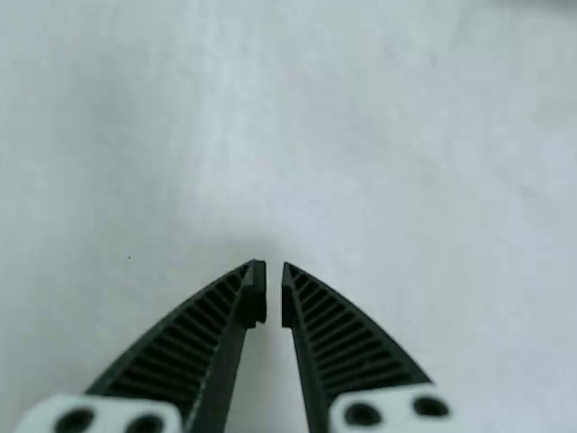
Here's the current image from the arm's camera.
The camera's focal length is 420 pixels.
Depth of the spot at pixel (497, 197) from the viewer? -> 13.3 cm.
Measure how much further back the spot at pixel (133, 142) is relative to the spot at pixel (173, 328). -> 6.1 cm.
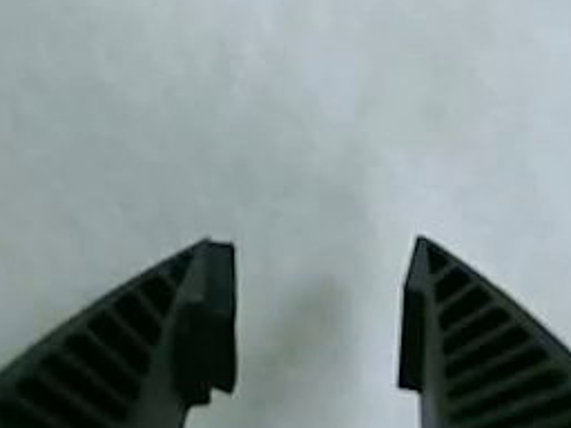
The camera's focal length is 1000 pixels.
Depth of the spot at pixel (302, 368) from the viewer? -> 14.6 cm.
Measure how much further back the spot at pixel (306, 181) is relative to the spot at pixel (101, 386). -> 4.2 cm.
